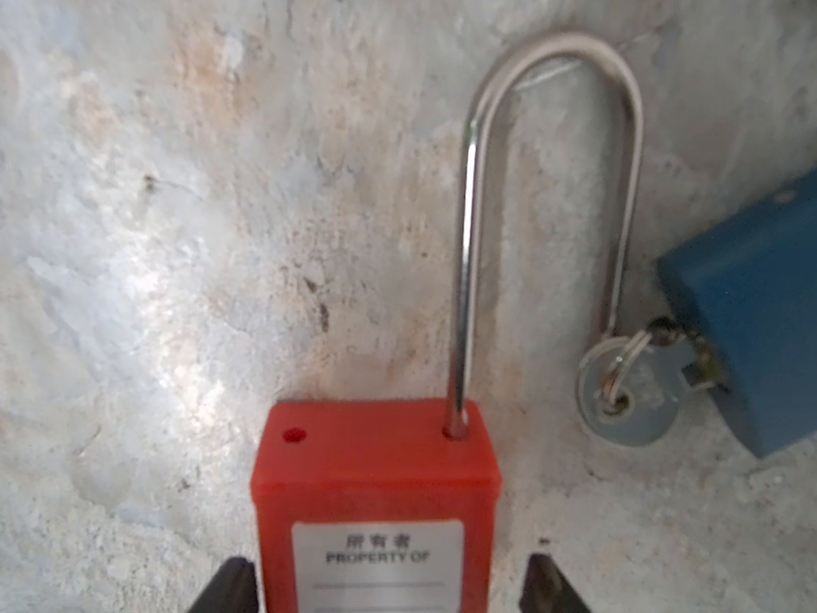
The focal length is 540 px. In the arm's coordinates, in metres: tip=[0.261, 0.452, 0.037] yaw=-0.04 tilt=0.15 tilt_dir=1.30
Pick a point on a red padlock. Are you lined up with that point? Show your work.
Red padlock: at (375, 470)
Where the gripper would land: (367, 593)
Error right in the image ≈ 0.001 m
Error up in the image ≈ 0.024 m
Image right, in the arm's axes = (cos(yaw), sin(yaw)) = (cos(-0.04), sin(-0.04)) = (0.999, -0.040)
Image up, in the arm's axes = (-sin(yaw), cos(yaw)) = (0.040, 0.999)
Move = error right * image right + error up * image up = 0.001 * (0.999, -0.040) + 0.024 * (0.040, 0.999) = (0.002, 0.024) m
Target = tip + move = (0.261, 0.452) + (0.002, 0.024) = (0.263, 0.476) m
Length of the move = sqrt(0.002^2 + 0.024^2) = 0.024 m
Lined up (within 0.02 m)? 0.024 >= 0.02, so no
